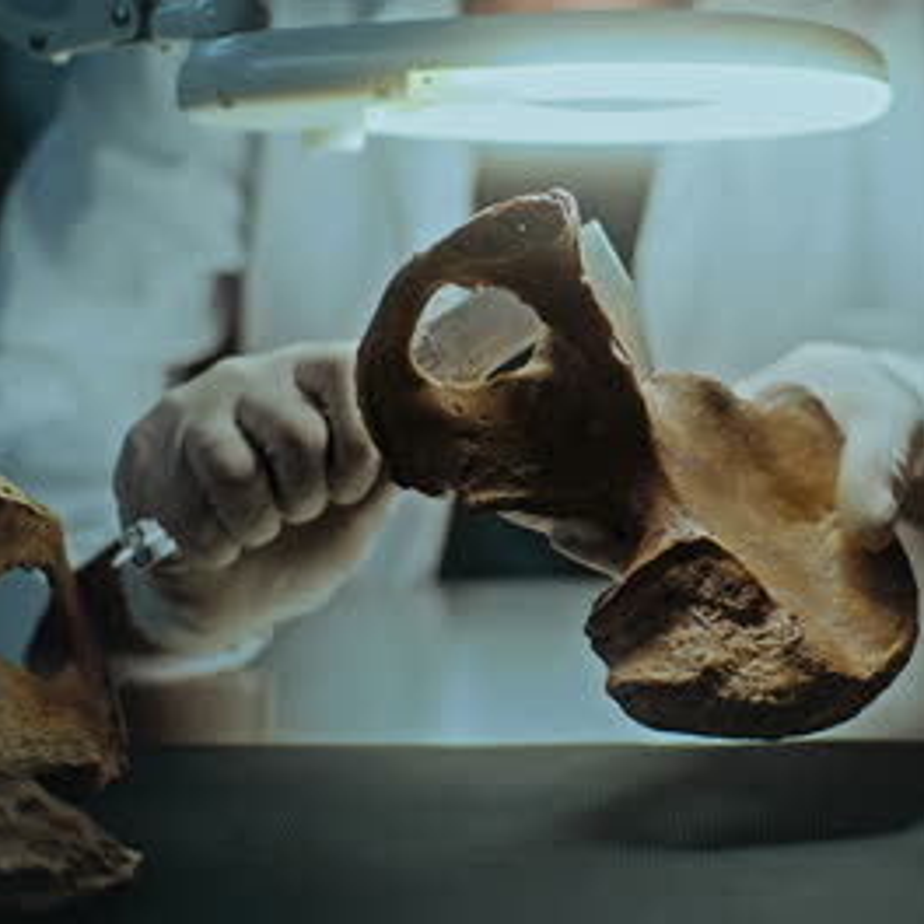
### does the camera sit more than 50 cm from the white latex glove at <250, 495>
Yes.

### Distance of the fossil hip bone at <652, 488> from camera < 140 cm?
Yes.

### How much distance separates the camera from point <127, 278>?
122.3 cm.

### Estimate the true distance between the white latex glove at <250, 495> and point <253, 407>.
3.0 cm.

